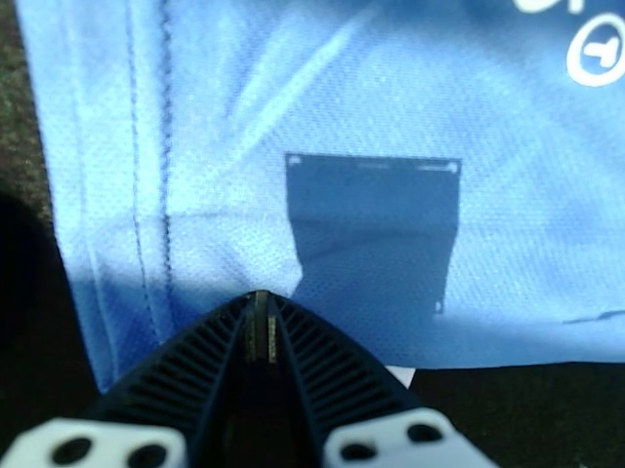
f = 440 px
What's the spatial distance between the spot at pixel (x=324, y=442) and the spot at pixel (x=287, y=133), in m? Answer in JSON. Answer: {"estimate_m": 0.072}
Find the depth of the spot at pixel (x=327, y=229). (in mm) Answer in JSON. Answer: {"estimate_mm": 123}
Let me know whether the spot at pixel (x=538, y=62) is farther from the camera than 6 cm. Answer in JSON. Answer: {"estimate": true}
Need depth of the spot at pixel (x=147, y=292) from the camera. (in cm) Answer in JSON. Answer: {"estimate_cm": 12.1}
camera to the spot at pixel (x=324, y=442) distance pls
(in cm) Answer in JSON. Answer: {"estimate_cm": 7.4}
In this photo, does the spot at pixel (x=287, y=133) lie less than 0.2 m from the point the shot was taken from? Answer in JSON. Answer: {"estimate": true}
